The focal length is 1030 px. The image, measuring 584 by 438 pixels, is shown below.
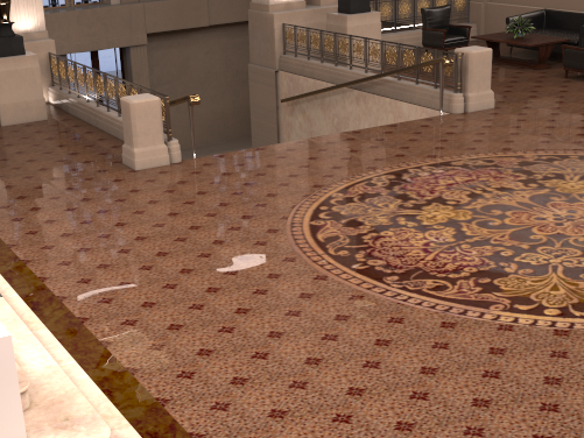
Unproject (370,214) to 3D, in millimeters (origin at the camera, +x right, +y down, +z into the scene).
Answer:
(759, -32, 10183)

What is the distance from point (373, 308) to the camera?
7884 mm

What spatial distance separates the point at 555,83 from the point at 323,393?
1075cm

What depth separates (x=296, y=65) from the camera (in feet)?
59.0

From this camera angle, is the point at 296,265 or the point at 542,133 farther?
the point at 542,133

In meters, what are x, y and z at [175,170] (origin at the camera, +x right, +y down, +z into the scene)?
(-1.37, -0.56, 12.11)

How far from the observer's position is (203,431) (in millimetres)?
6106

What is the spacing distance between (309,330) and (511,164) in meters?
5.02

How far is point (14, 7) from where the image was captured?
53.4 ft

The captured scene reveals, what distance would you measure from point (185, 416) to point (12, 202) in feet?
18.3

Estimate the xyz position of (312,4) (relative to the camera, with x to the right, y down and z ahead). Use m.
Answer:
(0.36, -3.87, 19.17)

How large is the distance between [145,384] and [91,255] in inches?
111

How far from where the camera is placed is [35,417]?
19.8ft

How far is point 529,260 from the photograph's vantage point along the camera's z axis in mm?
8794

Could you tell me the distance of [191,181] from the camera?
11632 millimetres

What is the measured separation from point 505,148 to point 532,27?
19.1 feet

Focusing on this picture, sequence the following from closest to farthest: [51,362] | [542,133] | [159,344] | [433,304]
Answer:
[51,362], [159,344], [433,304], [542,133]

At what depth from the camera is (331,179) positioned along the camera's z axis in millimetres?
11429

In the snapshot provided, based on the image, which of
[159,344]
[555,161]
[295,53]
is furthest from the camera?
[295,53]

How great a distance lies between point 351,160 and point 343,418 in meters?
6.31

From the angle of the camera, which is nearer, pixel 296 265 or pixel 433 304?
pixel 433 304

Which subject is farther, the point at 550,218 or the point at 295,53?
the point at 295,53

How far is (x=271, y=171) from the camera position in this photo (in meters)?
11.9
